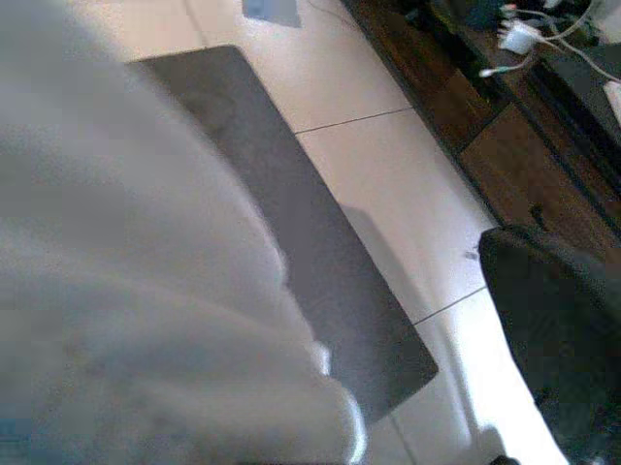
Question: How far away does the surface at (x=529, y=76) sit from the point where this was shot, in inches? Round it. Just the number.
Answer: 30

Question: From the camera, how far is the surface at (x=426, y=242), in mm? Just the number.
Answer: 922

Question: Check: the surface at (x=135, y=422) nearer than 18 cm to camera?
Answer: Yes

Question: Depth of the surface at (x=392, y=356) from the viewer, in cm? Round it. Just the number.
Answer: 46

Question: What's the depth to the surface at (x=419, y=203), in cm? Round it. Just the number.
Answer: 96

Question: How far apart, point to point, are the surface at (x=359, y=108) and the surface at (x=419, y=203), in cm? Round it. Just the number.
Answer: 30

